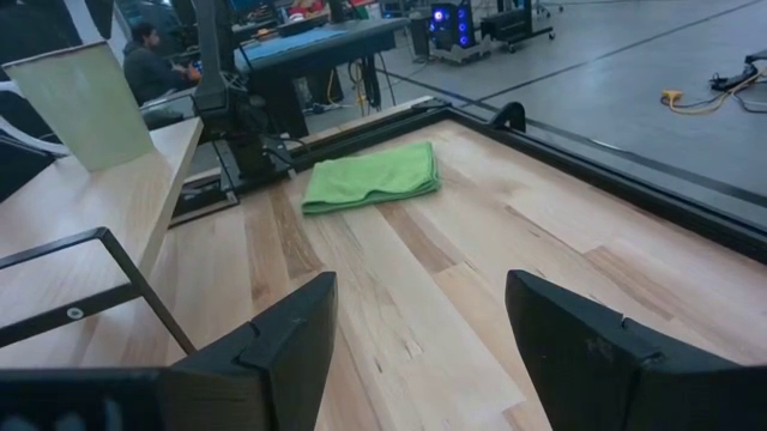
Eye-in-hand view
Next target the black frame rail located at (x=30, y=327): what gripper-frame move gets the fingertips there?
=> left: 20.3cm; down: 7.4cm; forward: 7.9cm
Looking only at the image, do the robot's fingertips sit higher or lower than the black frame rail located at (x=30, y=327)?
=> higher
